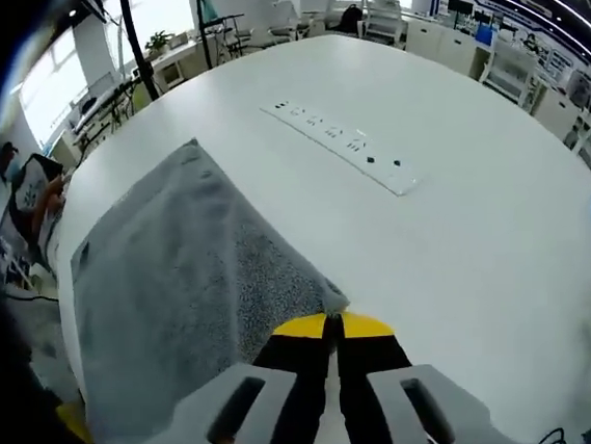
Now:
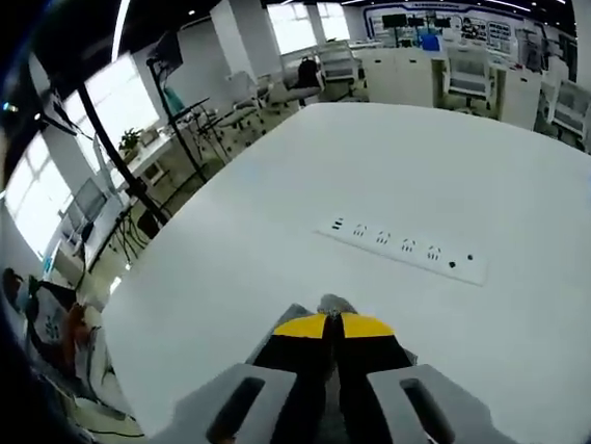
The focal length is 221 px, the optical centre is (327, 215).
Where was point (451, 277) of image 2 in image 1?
[364, 170]
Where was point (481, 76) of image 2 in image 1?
[521, 82]
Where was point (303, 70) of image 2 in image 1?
[348, 15]
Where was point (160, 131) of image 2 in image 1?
[190, 38]
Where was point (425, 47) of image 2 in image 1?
[478, 38]
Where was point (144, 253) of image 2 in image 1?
[126, 123]
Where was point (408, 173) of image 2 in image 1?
[377, 89]
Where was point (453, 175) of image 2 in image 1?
[424, 104]
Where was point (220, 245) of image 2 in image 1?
[185, 112]
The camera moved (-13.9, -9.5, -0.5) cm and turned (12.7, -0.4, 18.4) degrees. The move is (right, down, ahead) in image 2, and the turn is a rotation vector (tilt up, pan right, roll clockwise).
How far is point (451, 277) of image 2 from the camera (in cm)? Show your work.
Match in image 1: (364, 170)
Lens distortion: too large to triangulate
Depth ≈ 26.7 cm
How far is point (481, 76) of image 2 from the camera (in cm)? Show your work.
Match in image 1: (521, 82)
Lens distortion: too large to triangulate
Depth ≈ 141.6 cm
